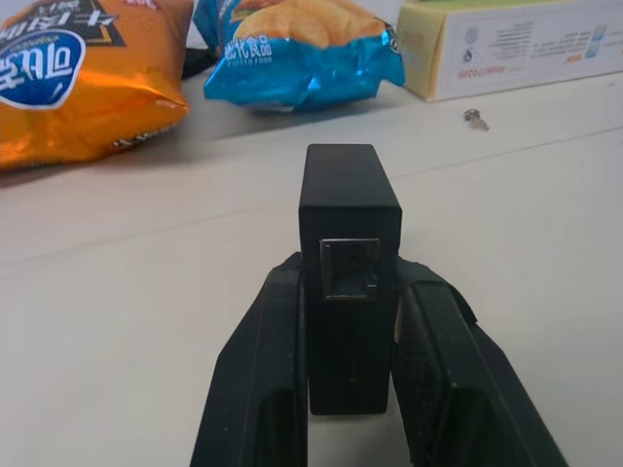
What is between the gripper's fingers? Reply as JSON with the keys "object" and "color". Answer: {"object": "rectangular block", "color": "black"}
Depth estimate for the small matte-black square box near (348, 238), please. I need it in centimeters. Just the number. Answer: 7.7
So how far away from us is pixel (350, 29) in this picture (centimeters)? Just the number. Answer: 24.1
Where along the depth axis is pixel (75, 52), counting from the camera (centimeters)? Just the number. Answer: 19.4
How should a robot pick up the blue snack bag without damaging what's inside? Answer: Grip it lightly, avoid squeezing.
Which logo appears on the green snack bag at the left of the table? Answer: The snack bag at the left is orange, not green, and it has a blue oval logo with white lettering.
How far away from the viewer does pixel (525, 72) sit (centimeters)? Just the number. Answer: 30.5
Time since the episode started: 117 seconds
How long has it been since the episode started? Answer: It has been 117 seconds since the episode started.
